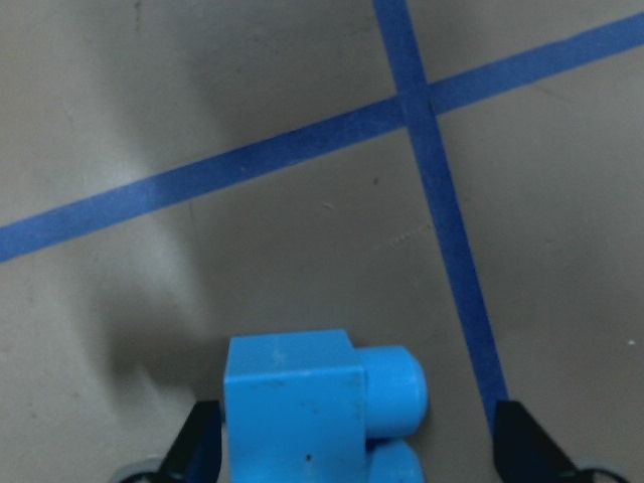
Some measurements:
From this vantage point, how far off is the spot at 154,237?
1) 143 mm
2) 221 mm
1
How much greater is the camera distance to the spot at 614,442 than to the spot at 47,360?
1) 16 mm
2) 34 mm
2
Estimate how far from the lens the spot at 385,452 is.
1) 97 mm
2) 144 mm
3) 66 mm
2
What's the z-distance of the spot at 219,312 from the camera?
1) 22 mm
2) 42 mm
3) 79 mm
4) 149 mm
4
Answer this for the image: the spot at 495,162 closer to the camera than the spot at 309,387?
1) No
2) Yes
1
